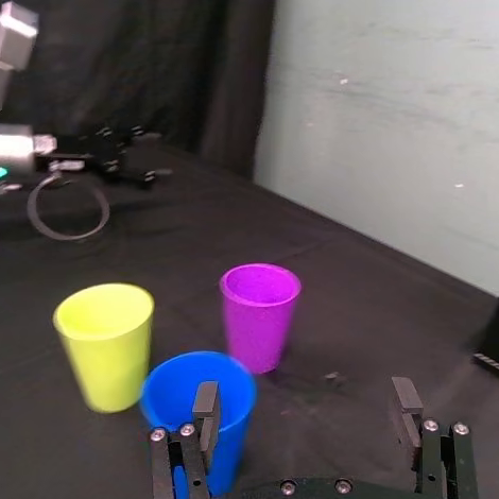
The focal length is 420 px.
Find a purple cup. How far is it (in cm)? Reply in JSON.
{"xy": [260, 292], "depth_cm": 38.2}
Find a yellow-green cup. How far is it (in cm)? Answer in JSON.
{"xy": [102, 323], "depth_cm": 32.1}
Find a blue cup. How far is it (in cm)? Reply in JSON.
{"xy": [171, 386], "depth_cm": 26.4}
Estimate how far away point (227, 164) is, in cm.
106.5
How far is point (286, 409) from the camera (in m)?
0.338
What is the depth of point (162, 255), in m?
0.531
